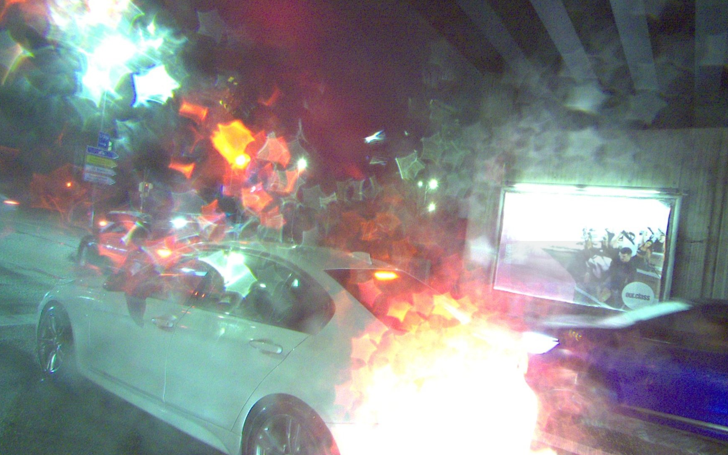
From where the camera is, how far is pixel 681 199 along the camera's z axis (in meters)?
8.80

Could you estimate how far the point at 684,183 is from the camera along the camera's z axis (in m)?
8.89

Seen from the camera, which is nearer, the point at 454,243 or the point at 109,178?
the point at 454,243

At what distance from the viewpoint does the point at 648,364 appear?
3.94 m

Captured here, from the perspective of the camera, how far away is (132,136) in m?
26.2

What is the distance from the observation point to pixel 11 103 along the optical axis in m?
56.5

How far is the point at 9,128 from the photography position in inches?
2230

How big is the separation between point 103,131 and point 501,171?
24.2 meters

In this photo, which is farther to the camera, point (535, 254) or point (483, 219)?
point (483, 219)

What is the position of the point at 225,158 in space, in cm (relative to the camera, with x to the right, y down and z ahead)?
(-1965, -938, 6009)

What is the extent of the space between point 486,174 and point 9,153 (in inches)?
2452

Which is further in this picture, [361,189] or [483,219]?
[361,189]

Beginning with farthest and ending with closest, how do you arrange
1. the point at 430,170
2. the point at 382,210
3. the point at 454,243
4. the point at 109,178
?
the point at 382,210 > the point at 430,170 > the point at 109,178 > the point at 454,243

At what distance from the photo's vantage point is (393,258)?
1543 centimetres

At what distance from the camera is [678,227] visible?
28.8ft

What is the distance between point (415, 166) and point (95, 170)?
24676 millimetres

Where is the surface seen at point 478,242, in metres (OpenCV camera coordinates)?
(3.09, 0.38, 11.12)

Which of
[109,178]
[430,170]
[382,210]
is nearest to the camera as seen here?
[109,178]

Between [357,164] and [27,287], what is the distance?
23.2m

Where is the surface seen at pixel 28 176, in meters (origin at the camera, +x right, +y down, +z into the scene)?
(-39.23, -5.71, 50.22)

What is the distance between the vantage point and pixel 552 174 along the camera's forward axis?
1030cm

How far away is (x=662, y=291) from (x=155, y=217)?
5136cm

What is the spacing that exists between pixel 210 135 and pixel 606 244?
208 ft
